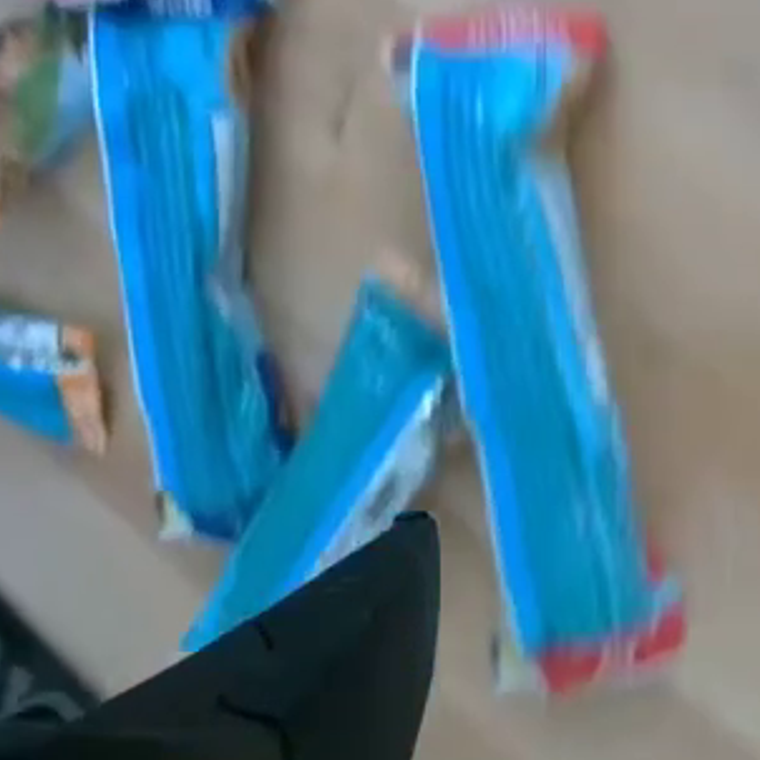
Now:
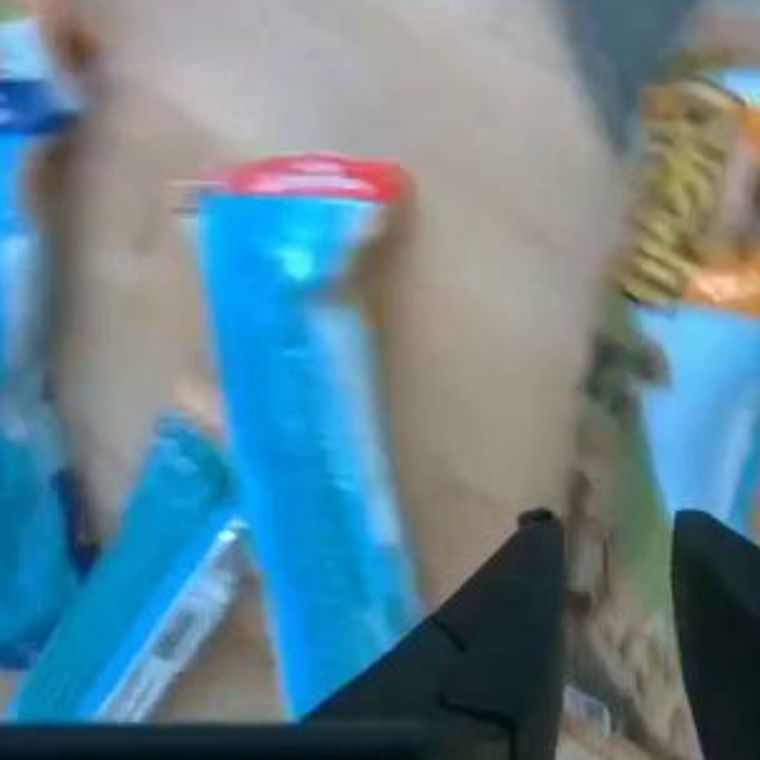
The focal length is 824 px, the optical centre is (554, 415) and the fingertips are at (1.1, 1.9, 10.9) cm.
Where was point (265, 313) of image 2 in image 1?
[474, 167]
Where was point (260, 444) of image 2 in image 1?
[473, 297]
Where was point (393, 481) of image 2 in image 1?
[599, 340]
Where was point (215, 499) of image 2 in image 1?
[416, 364]
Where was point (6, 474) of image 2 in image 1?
[218, 349]
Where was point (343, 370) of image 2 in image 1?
[550, 225]
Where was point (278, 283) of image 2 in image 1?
[485, 136]
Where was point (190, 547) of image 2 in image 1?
[392, 413]
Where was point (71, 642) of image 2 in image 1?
[278, 515]
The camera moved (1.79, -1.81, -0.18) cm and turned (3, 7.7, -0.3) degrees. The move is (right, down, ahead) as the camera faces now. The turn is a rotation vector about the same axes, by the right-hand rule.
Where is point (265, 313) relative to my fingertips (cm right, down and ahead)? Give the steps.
Match in image 1: (474, 167)
Lens distortion: small
Corrected for the turn = (474, 167) rotated by (-3, -7.7, 0.3) degrees = (363, 208)
Shift in y = 208 - 313 = -105 px
Pixels from centre = 208 - 415 = -207 px
Depth = (focal length * move down - pixels from centre * move ahead) / shift = (824 * (-1.81) - (-207) * (-0.18)) / (-105) = (-1491.44 - 37.26) / (-105) = -1528.7 / (-105) = 14.6 cm
Right of the camera = (x - centre x) * depth / focal length = (265 - 554) * 14.6 / 824 = -5.1 cm
Down from the camera = (y - centre y) * depth / focal length = (313 - 415) * 14.6 / 824 = -1.8 cm
From the fingertips = (right, down, depth) - fingertips = (-5.1, -1.8, 14.6) - (1.1, 1.9, 10.9) = (-6.2, -3.7, 3.7) cm
Between the fingers? no
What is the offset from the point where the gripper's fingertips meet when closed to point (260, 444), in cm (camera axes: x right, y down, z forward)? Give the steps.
Match in image 1: (473, 297)
Lens distortion: small
Corrected for the turn = (473, 297) rotated by (-3, -7.7, 0.3) degrees = (360, 338)
Shift in y = 338 - 444 = -106 px
Pixels from centre = 338 - 415 = -77 px
Depth = (focal length * move down - pixels from centre * move ahead) / shift = (824 * (-1.81) - (-77) * (-0.18)) / (-106) = (-1491.44 - 13.86) / (-106) = -1505.3 / (-106) = 14.2 cm
Right of the camera = (x - centre x) * depth / focal length = (260 - 554) * 14.2 / 824 = -5.1 cm
Down from the camera = (y - centre y) * depth / focal length = (444 - 415) * 14.2 / 824 = 0.5 cm
From the fingertips = (right, down, depth) - fingertips = (-5.1, 0.5, 14.2) - (1.1, 1.9, 10.9) = (-6.2, -1.4, 3.3) cm
Between the fingers? no
